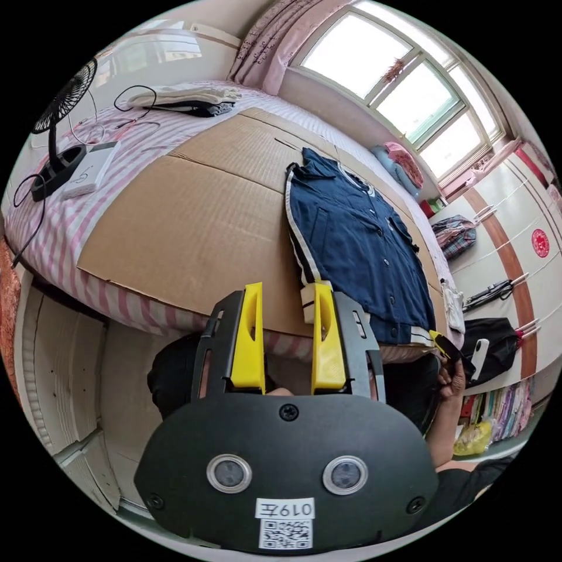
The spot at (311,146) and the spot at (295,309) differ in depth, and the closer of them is the spot at (295,309).
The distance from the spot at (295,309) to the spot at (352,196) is 501 mm.
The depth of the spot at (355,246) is 382 mm.
